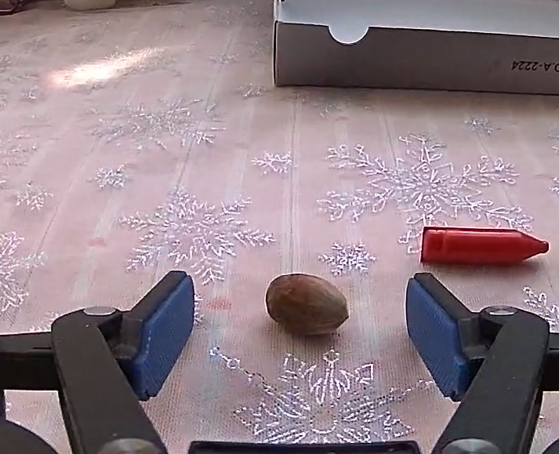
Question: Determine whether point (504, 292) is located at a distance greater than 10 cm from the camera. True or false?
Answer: true

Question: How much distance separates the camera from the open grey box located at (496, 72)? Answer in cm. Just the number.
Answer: 29.3

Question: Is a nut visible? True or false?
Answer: true

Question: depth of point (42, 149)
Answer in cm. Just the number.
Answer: 24.8

